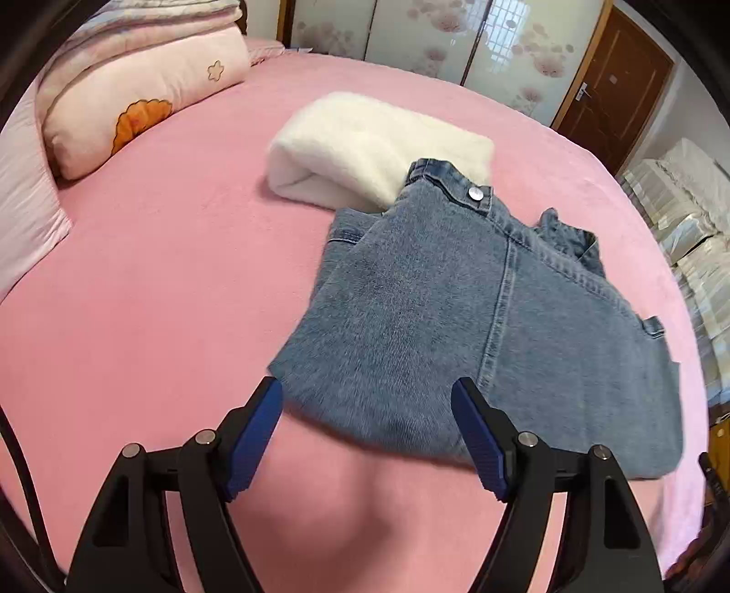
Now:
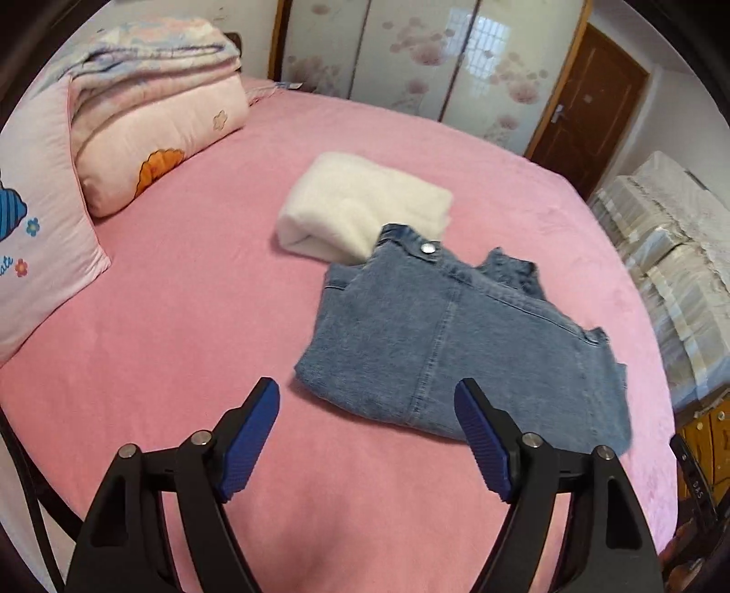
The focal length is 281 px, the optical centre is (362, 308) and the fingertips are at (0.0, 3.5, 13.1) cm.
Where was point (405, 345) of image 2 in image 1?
[449, 331]
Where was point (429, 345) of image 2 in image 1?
[485, 332]
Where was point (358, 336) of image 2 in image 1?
[378, 314]
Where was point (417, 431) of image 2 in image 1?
[460, 465]
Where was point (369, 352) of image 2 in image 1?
[396, 340]
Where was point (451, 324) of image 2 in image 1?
[510, 301]
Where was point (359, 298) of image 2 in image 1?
[380, 253]
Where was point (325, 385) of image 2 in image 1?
[321, 399]
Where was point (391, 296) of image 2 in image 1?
[428, 254]
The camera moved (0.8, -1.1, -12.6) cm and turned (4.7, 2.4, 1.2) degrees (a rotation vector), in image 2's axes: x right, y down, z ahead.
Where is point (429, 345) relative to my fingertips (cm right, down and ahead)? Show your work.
Match in image 1: (485, 332)
Lens distortion: too large to triangulate
Depth: about 33.7 cm
Right of the camera: about 8.2 cm
Down from the camera: about 4.6 cm
From the fingertips = (right, down, depth) - fingertips = (8.2, 4.6, 33.7) - (0.0, 3.5, 13.1) = (8.2, 1.1, 20.6) cm
Is that point where the fingertips would close? no
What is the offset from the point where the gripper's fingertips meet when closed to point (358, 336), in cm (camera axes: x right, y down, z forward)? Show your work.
Match in image 1: (378, 314)
Lens distortion: small
Corrected for the turn = (378, 314) rotated by (-4.7, -2.4, -1.2) degrees = (367, 337)
Parallax in x = 367 - 358 = 9 px, too small to triangulate
Depth: about 32.8 cm
Right of the camera = (x - centre x) * depth / focal length = (358 - 362) * 32.8 / 281 = -0.5 cm
Down from the camera = (y - centre y) * depth / focal length = (336 - 308) * 32.8 / 281 = 3.3 cm
From the fingertips = (right, down, depth) - fingertips = (-0.5, 3.3, 32.8) - (0.0, 3.5, 13.1) = (-0.5, -0.2, 19.7) cm
Is that point where the fingertips would close? no
